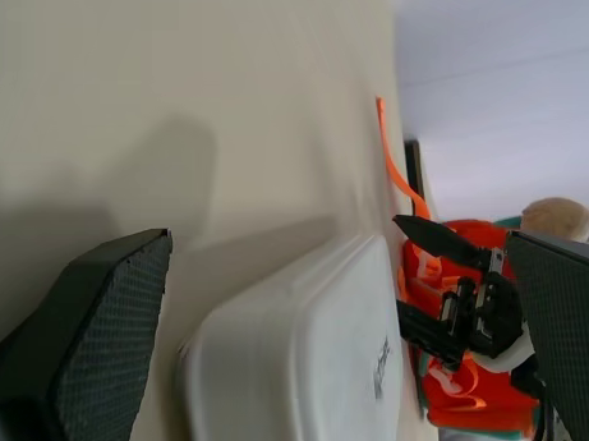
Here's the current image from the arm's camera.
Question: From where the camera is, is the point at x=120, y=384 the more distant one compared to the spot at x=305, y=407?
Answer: No.

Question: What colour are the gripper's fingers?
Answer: Black or very dark grey

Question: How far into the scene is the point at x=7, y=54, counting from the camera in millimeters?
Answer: Around 82 millimeters.

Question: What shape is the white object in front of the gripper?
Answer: It is a block-like shape with rounded edges and corners.

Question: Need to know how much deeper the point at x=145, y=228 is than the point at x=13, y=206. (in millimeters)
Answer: Close to 29 millimeters.

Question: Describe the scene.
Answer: A white, block-like object with a dark mark on one face sits close to the camera against a plain beige surface, between dark textured gripper fingers. Off to the right are a bright orange-red item with orange strips, some black mechanical-looking parts and a tan rounded object. A pale, whitish surface fills the upper right corner.

